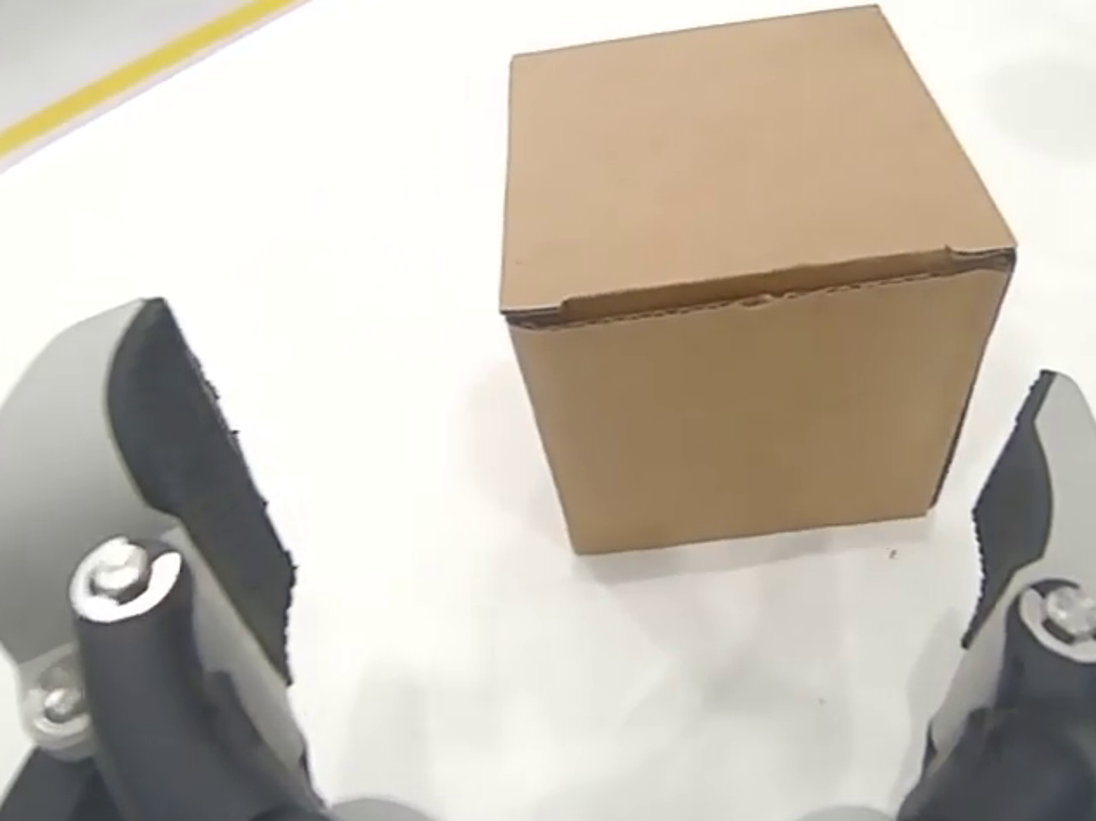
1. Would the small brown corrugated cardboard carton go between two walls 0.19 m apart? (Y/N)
Y
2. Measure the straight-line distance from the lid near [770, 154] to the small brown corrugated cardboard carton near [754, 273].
0.029 m
